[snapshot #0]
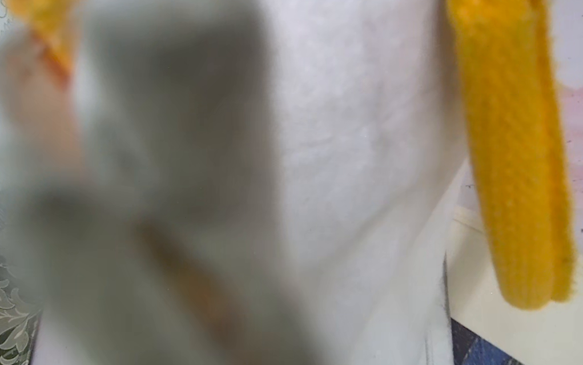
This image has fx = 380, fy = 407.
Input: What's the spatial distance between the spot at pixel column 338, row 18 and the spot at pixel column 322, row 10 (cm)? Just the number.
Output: 0.3
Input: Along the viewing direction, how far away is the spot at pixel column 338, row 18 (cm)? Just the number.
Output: 6.0
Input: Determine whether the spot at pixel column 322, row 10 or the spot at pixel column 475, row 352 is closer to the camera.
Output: spot at pixel column 322, row 10
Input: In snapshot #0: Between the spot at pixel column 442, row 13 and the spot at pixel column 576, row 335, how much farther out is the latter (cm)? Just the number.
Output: 13.5
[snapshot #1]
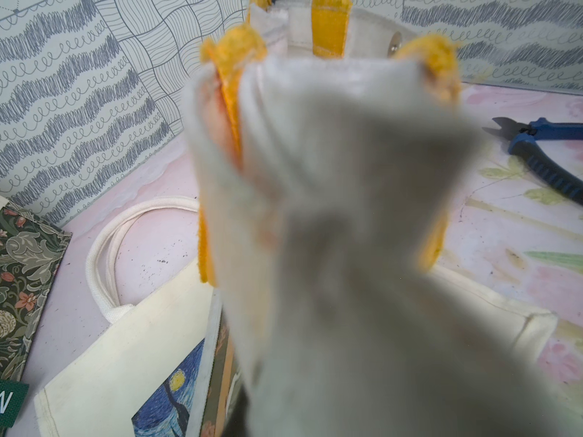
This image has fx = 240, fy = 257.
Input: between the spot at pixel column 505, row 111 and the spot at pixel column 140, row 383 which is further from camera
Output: spot at pixel column 505, row 111
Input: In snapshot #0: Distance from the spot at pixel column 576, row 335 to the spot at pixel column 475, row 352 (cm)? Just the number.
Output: 4.9
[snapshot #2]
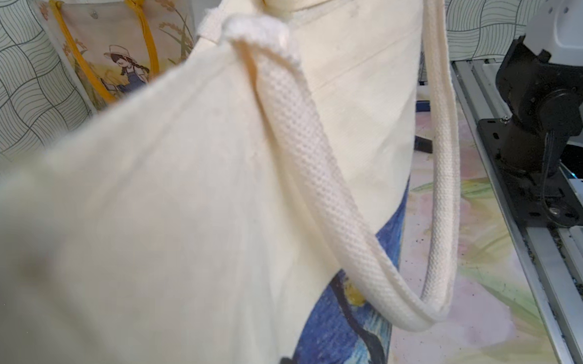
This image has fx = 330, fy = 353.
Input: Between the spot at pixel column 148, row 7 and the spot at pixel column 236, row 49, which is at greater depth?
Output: spot at pixel column 148, row 7
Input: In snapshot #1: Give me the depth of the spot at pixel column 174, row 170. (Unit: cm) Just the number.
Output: 46.5
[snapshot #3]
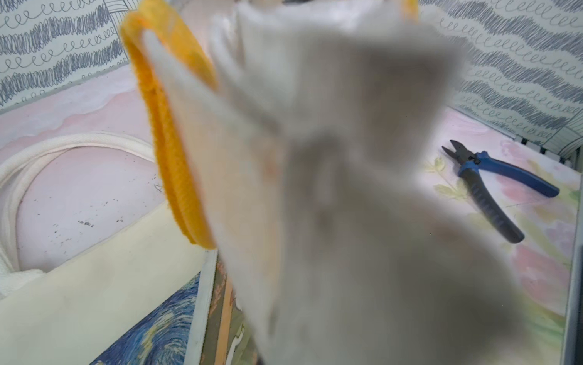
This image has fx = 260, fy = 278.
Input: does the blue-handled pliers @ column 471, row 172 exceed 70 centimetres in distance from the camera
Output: no
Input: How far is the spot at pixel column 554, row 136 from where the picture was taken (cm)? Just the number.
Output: 45.7
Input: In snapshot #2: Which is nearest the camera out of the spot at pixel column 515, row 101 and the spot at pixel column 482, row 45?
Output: spot at pixel column 515, row 101
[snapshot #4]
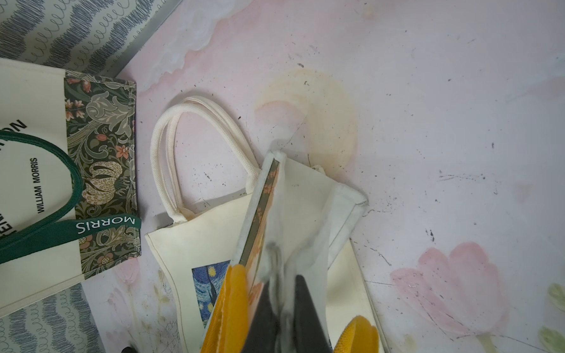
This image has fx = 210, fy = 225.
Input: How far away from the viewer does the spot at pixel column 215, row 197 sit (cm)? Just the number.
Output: 36.1
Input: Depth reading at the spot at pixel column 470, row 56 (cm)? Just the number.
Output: 20.5
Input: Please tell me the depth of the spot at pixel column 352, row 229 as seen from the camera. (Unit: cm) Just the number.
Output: 27.1
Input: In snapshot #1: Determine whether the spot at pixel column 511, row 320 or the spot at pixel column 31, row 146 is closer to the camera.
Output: spot at pixel column 511, row 320
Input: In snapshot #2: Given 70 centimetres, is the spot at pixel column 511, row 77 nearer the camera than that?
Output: yes
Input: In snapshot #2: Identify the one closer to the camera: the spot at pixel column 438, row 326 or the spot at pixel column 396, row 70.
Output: spot at pixel column 396, row 70
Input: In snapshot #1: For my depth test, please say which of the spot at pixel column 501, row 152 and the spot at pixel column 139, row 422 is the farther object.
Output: spot at pixel column 501, row 152
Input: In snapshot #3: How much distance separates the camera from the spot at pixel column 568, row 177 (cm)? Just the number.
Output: 38.7
